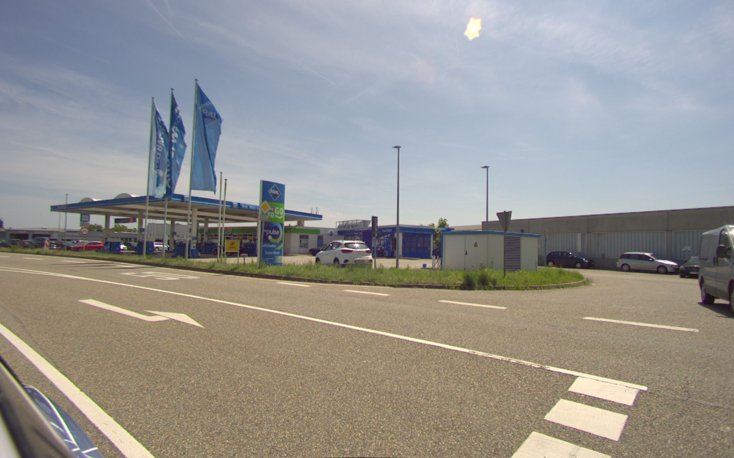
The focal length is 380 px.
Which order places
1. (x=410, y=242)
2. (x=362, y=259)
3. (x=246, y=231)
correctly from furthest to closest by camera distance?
1. (x=246, y=231)
2. (x=410, y=242)
3. (x=362, y=259)

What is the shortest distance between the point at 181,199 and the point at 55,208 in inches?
969

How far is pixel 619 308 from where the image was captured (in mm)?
8824

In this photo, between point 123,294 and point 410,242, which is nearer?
point 123,294

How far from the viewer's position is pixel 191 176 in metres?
20.8

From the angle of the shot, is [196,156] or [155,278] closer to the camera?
[155,278]

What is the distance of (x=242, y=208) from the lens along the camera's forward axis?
131ft

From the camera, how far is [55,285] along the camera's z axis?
12058 millimetres

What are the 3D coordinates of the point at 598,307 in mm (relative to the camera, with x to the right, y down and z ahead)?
(5338, 1761, 8596)

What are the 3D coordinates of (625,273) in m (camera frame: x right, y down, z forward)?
(20.26, 3.40, 29.22)

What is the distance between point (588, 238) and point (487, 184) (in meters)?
17.4

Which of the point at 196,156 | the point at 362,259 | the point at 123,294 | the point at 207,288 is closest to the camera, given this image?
the point at 123,294

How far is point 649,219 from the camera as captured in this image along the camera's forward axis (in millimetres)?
30193

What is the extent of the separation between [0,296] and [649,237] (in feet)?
125

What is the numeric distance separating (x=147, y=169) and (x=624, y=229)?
119ft

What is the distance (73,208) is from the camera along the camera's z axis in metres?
44.0

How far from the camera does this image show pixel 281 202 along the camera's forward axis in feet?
56.7

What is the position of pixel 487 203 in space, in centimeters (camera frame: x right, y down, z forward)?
(756, -141, 2294)

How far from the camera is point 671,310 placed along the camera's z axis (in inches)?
348

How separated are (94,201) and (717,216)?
5675 centimetres

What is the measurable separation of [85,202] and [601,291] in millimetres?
49680

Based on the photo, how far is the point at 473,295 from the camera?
1089 centimetres

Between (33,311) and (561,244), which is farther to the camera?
(561,244)
